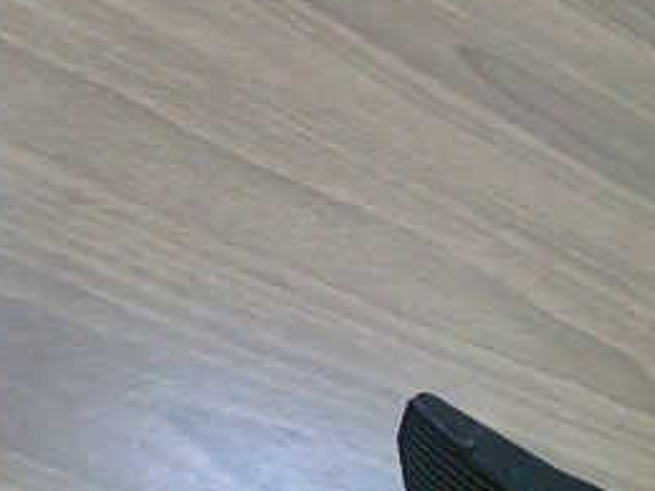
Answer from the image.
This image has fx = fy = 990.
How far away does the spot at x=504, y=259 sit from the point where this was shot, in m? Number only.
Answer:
0.334
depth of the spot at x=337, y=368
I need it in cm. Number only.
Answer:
29.7
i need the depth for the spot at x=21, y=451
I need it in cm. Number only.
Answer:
24.8
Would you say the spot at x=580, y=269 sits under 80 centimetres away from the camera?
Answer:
Yes
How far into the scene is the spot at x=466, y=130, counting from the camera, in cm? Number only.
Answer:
33.7
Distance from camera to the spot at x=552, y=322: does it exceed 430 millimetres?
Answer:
No
